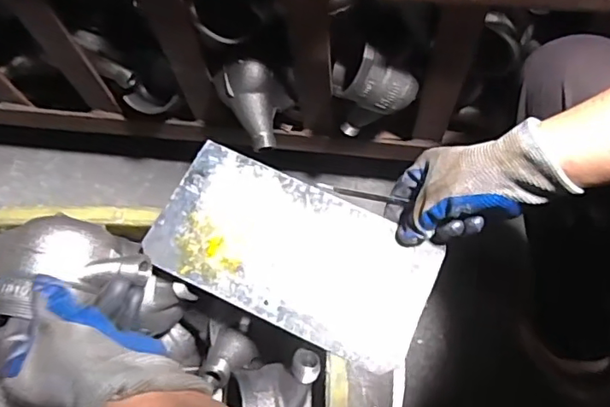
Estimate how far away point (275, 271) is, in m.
0.45
